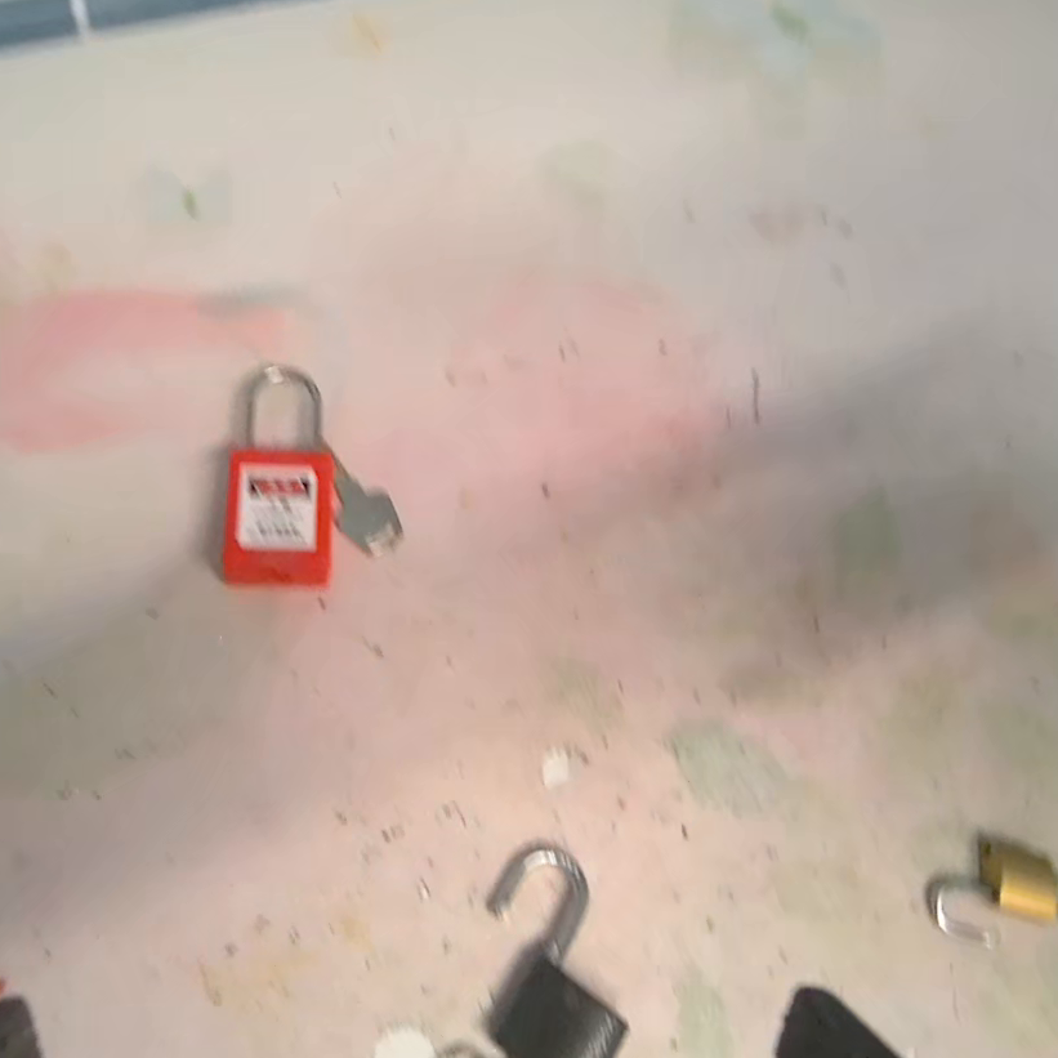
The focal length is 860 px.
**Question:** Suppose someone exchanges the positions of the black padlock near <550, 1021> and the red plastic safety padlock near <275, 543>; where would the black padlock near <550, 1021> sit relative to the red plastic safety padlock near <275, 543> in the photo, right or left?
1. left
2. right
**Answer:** 1

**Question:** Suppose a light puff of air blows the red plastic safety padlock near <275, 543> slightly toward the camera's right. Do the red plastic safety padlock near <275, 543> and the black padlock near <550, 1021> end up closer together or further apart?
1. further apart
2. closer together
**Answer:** 2

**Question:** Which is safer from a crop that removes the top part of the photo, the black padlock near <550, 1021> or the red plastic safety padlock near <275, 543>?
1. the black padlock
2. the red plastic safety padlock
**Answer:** 1

